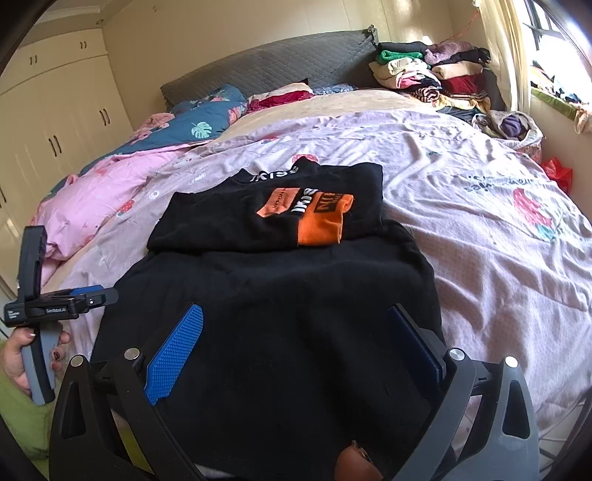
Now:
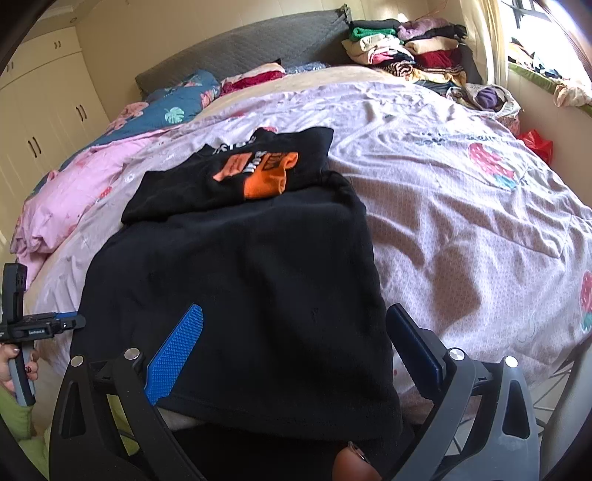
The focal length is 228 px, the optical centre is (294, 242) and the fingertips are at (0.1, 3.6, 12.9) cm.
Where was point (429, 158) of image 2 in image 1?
[481, 208]
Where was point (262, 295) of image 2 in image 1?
[329, 366]
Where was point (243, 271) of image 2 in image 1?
[306, 338]
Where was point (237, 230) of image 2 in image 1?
[297, 288]
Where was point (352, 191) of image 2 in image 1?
[417, 248]
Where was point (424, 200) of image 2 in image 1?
[487, 264]
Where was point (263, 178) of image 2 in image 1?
[316, 221]
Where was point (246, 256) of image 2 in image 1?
[310, 321]
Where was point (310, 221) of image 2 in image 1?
[381, 285]
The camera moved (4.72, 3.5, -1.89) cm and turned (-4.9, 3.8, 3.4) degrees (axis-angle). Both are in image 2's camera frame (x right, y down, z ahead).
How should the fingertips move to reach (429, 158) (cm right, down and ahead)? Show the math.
Match in image 1: (481, 208)
Lens distortion: too large to triangulate
Depth by eye ~ 25.4 cm
Right of the camera ~ 18.4 cm
Down from the camera ~ -11.5 cm
Offset = (right, down, depth) - fingertips = (18.4, -11.5, 25.4) - (0.1, 3.6, 12.9) = (18.3, -15.1, 12.5) cm
Between the fingers? no
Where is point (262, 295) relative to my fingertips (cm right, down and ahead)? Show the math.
Match in image 1: (329, 366)
Lens distortion: too large to triangulate
Depth by eye ~ 18.0 cm
Right of the camera = (x - centre x) * depth / focal length = (262 - 294) * 18.0 / 228 = -2.5 cm
Down from the camera = (y - centre y) * depth / focal length = (295 - 242) * 18.0 / 228 = 4.2 cm
Offset = (right, down, depth) - fingertips = (-2.5, 4.2, 18.0) - (0.1, 3.6, 12.9) = (-2.6, 0.6, 5.1) cm
Between the fingers? no
